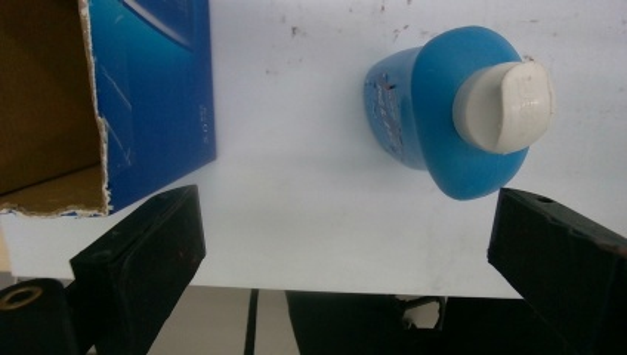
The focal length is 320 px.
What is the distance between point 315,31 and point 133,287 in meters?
0.270

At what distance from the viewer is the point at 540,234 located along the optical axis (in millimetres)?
77

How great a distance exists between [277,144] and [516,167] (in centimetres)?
20.6

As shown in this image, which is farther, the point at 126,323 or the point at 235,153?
the point at 235,153

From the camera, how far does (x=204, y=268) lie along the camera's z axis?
0.335m

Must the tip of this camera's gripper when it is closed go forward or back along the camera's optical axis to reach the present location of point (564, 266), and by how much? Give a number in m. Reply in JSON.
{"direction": "back", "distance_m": 0.042}

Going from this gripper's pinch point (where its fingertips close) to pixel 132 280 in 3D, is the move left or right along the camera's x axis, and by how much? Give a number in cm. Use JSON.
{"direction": "left", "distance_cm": 4.5}

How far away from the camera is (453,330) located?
19.97 inches

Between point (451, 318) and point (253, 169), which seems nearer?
point (253, 169)

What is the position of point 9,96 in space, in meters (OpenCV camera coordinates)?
(-0.187, -0.050, 0.196)

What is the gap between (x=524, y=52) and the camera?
0.287m

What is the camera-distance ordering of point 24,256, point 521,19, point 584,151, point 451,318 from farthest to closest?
1. point 451,318
2. point 24,256
3. point 584,151
4. point 521,19

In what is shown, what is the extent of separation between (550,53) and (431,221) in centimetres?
18.7

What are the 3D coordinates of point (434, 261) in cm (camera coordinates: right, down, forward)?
(12.6, 8.7, 33.6)

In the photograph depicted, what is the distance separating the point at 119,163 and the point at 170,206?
0.090m

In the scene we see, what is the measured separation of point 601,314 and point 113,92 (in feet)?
0.598

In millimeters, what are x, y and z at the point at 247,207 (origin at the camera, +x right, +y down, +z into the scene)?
(-66, 30, 321)

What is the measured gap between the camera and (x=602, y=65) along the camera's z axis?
11.41 inches

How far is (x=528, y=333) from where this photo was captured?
0.431m

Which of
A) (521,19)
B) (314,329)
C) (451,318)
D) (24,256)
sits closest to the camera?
(521,19)

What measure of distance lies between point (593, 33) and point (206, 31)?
339mm

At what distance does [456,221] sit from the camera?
32.6 cm

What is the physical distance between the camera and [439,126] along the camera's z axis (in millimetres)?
139

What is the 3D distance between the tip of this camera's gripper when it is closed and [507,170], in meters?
0.088

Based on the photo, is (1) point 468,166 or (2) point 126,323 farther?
(1) point 468,166

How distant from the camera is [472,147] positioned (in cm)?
13.6

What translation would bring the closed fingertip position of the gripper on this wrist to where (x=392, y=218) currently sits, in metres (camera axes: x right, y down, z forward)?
(0.070, 0.033, 0.212)
